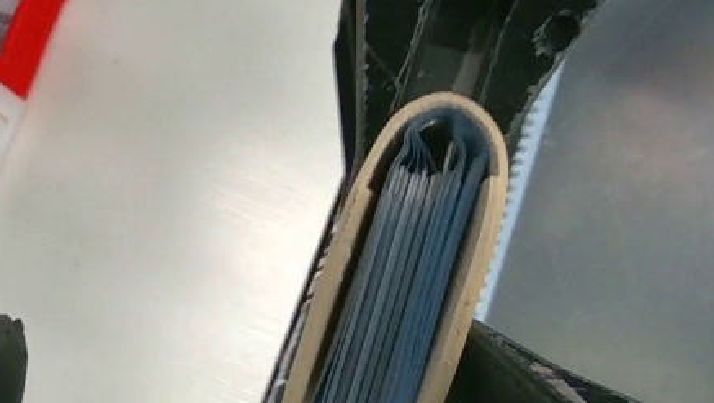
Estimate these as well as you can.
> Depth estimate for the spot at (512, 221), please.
0.538 metres
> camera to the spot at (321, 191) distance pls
0.490 metres
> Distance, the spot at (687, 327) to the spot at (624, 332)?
0.057 metres
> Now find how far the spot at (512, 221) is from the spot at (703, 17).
0.260 metres
